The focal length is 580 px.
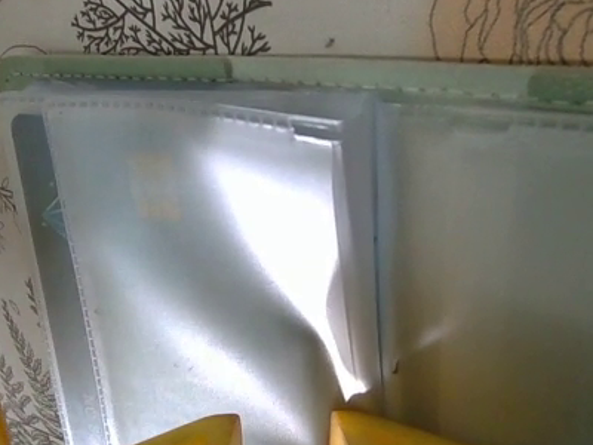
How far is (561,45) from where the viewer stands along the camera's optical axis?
0.06 meters

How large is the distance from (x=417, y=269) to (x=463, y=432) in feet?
0.08

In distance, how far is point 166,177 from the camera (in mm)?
97

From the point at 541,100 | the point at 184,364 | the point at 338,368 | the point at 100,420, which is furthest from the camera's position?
the point at 100,420

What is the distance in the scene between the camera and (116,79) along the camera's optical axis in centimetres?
10.5

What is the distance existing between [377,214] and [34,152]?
0.278ft

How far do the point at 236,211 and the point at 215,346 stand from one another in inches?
1.10

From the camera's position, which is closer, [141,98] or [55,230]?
[141,98]

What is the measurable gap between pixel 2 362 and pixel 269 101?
140mm

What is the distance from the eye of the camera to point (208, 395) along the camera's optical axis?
110mm

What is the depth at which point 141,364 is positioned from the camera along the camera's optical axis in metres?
0.12

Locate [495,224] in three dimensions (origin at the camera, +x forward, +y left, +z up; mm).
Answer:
(71, -24, 0)

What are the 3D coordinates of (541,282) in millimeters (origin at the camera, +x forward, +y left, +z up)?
(70, -29, -7)

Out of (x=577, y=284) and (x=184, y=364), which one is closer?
(x=577, y=284)

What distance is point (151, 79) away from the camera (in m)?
0.10

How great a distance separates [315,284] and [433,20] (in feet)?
0.13

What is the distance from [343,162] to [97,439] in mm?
112

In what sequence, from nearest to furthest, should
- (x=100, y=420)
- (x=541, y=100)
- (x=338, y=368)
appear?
(x=541, y=100), (x=338, y=368), (x=100, y=420)

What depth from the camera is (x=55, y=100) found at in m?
0.11

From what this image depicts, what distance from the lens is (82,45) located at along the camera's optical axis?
108 mm

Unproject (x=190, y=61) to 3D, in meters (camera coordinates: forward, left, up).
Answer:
(0.093, 0.017, 0.026)

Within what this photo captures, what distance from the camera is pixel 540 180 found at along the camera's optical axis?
0.218 ft
